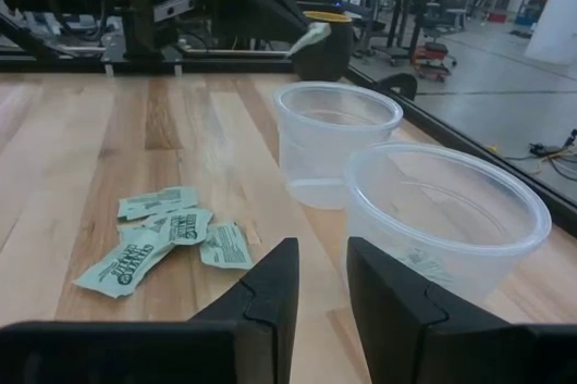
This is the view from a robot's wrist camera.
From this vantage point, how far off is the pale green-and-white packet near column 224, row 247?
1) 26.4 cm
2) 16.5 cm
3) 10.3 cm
1)
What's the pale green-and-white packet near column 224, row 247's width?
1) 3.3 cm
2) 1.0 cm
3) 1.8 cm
1)
